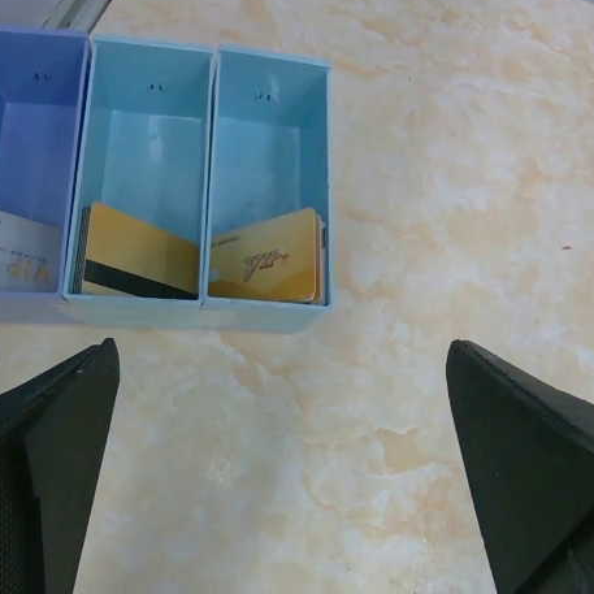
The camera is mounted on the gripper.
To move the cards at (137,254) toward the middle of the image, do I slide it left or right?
right

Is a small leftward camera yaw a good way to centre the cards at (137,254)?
yes

